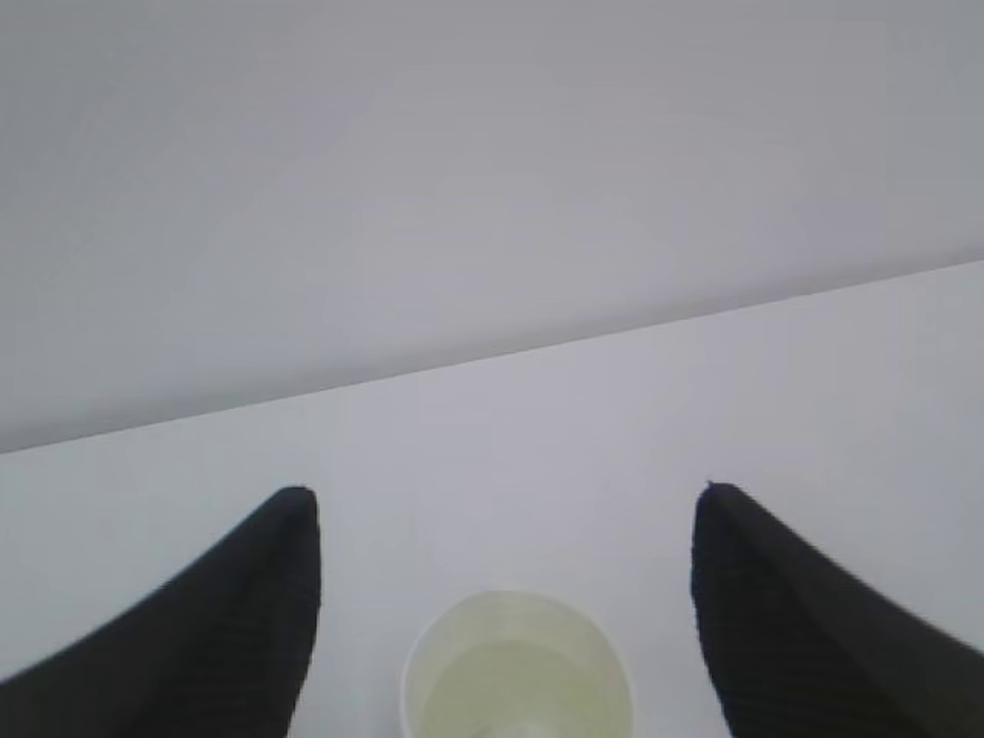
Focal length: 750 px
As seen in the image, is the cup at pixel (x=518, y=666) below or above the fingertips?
below
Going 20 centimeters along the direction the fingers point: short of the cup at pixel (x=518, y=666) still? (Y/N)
N
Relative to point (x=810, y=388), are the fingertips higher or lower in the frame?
lower
